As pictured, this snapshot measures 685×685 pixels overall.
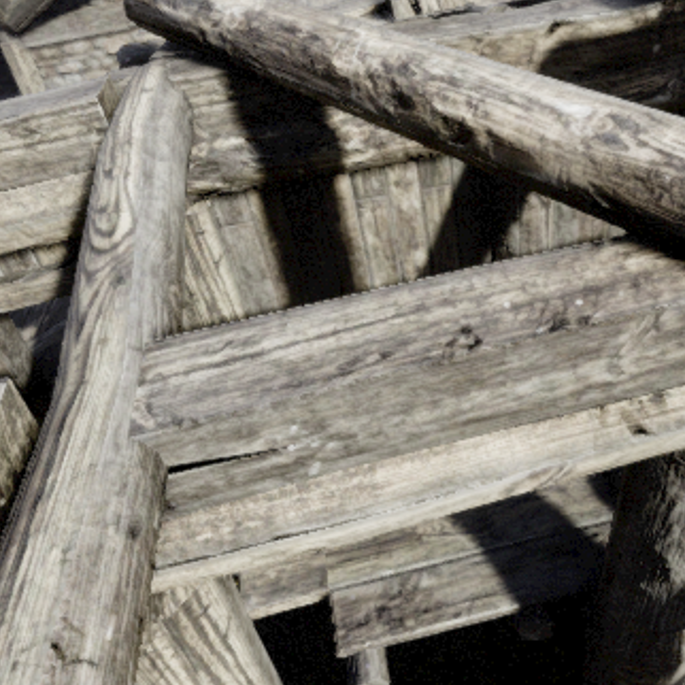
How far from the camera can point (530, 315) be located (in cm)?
211

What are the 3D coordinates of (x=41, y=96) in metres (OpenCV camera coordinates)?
(-1.77, -1.46, 3.99)

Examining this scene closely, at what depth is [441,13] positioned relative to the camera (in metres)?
4.39

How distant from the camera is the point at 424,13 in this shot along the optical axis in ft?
13.2

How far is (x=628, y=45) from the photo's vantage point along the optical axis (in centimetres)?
393

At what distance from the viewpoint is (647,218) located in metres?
2.15

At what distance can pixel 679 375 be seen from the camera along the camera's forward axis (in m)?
2.27

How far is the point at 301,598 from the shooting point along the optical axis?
4.90 metres

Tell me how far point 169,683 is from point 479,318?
1.96 metres

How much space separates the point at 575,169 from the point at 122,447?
1697mm

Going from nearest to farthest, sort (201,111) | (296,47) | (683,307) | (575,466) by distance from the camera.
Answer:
(683,307)
(575,466)
(296,47)
(201,111)

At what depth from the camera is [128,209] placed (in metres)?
2.76

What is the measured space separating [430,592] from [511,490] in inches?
99.5

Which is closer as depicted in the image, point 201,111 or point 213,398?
point 213,398

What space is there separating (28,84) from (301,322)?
11807 mm

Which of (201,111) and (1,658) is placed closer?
(1,658)

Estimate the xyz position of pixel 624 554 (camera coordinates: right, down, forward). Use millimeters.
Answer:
(1415, 1032, 3488)

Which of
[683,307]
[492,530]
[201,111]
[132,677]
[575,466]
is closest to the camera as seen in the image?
[132,677]

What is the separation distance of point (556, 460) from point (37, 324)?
6.55 metres

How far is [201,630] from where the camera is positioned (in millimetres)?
2839

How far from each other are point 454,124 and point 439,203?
2185mm

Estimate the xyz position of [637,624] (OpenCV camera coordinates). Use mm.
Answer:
(1568, 1460, 3747)

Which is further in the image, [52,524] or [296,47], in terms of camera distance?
[296,47]
